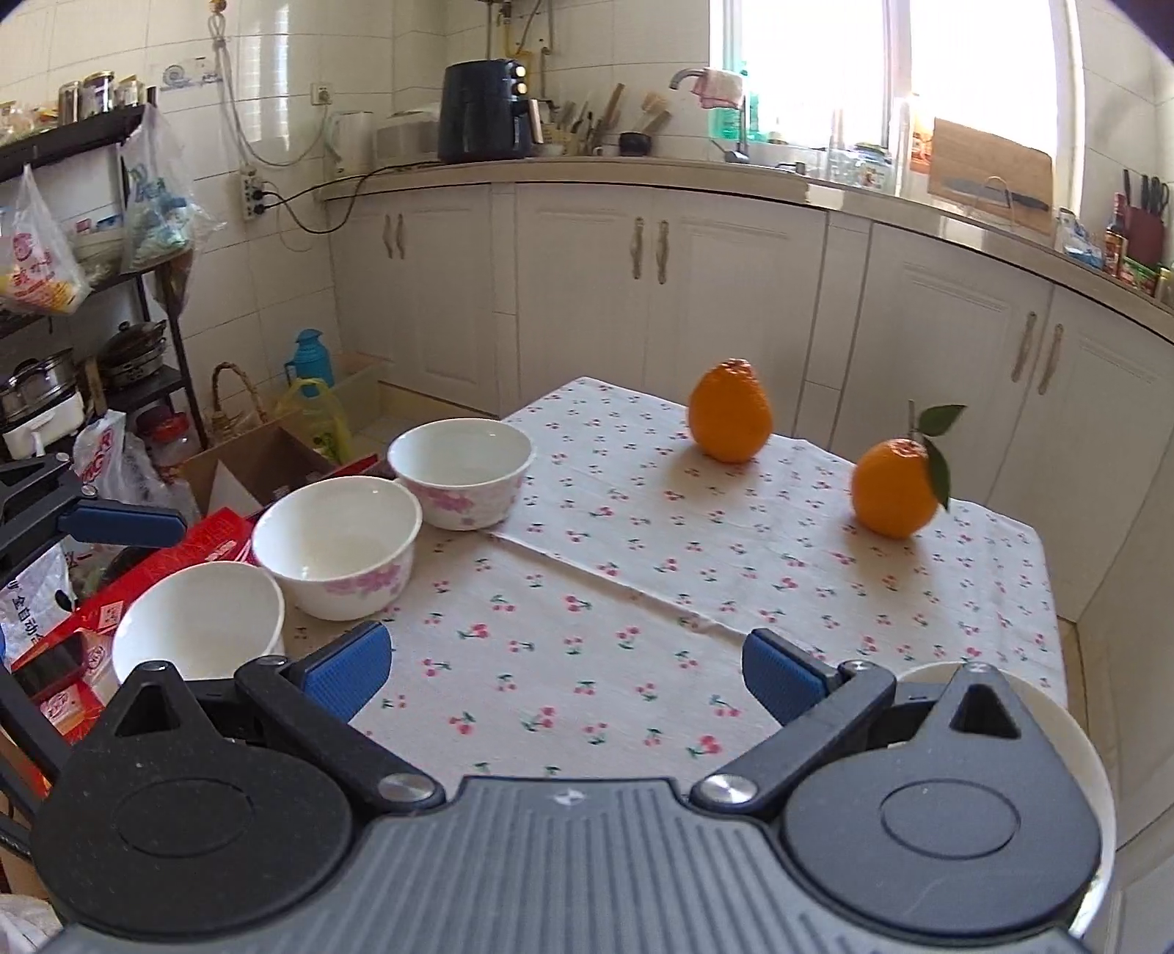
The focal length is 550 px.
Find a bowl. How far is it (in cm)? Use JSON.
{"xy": [336, 541], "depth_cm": 36.1}
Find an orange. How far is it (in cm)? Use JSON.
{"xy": [731, 422], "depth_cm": 46.9}
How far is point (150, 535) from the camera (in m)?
0.177
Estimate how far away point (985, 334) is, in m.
0.768
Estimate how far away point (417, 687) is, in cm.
28.9
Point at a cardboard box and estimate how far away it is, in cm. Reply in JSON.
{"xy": [266, 461], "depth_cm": 104.6}
